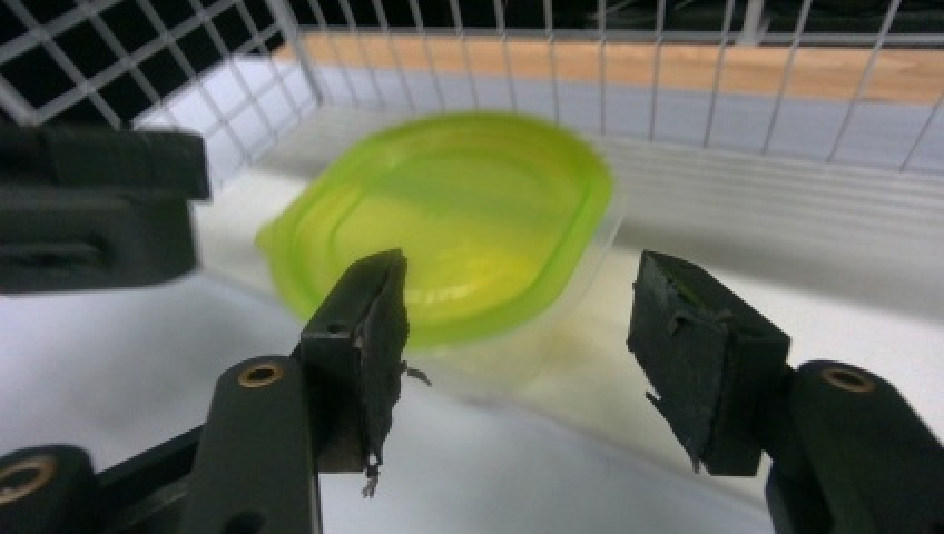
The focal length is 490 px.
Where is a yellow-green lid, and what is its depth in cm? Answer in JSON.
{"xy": [477, 190], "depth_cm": 16.9}
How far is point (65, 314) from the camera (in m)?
0.28
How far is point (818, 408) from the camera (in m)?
0.06
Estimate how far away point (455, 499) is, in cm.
16.6
